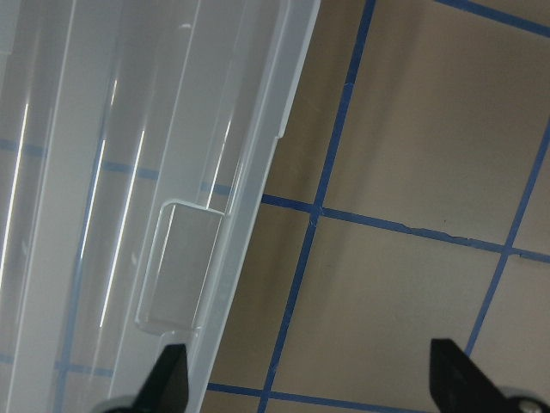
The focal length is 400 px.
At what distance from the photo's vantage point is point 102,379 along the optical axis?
0.464m

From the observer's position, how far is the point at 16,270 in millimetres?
421

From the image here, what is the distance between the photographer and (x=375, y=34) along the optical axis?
40.1 cm

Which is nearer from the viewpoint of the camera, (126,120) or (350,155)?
(126,120)

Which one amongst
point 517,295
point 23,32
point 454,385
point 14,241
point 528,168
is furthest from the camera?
point 517,295

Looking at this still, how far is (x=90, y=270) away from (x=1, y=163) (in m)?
0.137

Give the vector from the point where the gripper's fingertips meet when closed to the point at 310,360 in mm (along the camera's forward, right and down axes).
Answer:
(326, 29, 129)

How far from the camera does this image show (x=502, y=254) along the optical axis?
1.567 ft

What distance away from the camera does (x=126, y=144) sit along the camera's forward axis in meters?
0.402

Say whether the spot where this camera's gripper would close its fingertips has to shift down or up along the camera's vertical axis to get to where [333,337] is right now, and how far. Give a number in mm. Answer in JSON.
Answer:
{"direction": "down", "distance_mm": 100}

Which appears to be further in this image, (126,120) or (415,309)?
(415,309)

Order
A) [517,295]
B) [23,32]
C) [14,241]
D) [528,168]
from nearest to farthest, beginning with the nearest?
[23,32]
[14,241]
[528,168]
[517,295]

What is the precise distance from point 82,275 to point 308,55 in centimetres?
33.2

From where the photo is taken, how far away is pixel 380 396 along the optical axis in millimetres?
510

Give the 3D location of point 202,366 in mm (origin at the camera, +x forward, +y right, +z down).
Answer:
(256, -48, 102)

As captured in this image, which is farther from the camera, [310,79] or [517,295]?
[517,295]

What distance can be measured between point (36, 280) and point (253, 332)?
243 mm

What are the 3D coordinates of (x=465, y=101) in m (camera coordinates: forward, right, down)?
(0.427, 0.202, -0.112)

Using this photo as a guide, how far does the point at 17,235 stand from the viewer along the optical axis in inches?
16.23

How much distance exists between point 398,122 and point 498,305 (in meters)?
0.266

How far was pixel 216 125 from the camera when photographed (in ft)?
1.334

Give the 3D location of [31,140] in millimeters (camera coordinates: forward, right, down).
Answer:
(391, -241, -65)

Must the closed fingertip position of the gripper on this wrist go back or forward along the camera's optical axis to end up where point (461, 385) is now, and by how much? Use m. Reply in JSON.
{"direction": "back", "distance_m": 0.040}

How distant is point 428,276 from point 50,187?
1.403ft

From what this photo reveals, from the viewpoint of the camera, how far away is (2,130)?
38.5 centimetres

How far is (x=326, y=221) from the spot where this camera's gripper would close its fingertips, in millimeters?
291

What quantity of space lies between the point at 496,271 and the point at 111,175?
0.454 m
